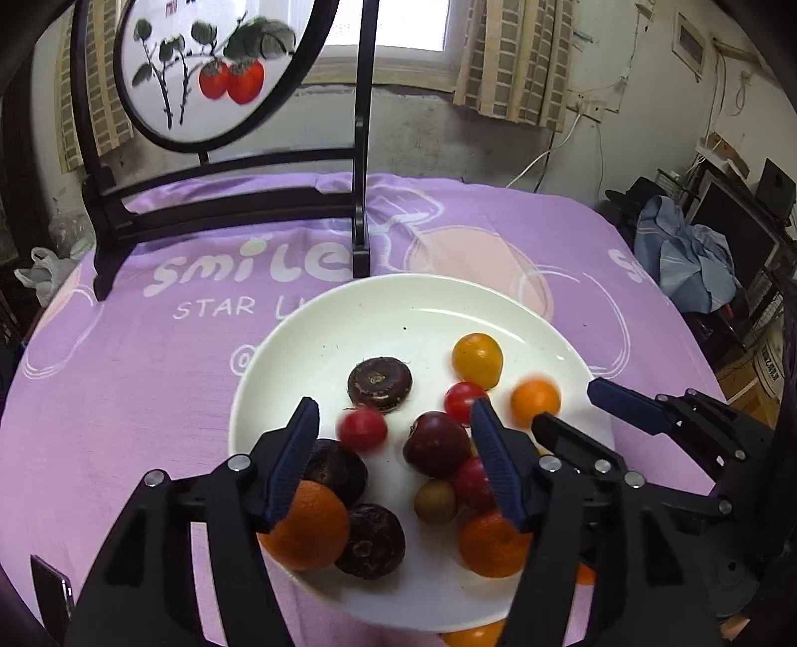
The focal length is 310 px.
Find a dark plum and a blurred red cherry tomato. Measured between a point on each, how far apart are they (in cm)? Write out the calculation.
Dark plum: pixel (436, 443), depth ≈ 15.6 cm
Blurred red cherry tomato: pixel (362, 429), depth ≈ 16.9 cm
Offset in the image plane ≈ 4.1 cm
Depth offset = 16.9 - 15.6 = 1.3 cm
Straight-line distance = √(offset in the image plane² + depth offset²) = √(4.1² + 1.3²) = 4.3 cm
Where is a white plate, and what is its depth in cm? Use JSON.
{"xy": [319, 344], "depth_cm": 22.3}
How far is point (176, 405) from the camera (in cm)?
18.5
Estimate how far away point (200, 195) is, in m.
0.362
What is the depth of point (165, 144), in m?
0.224
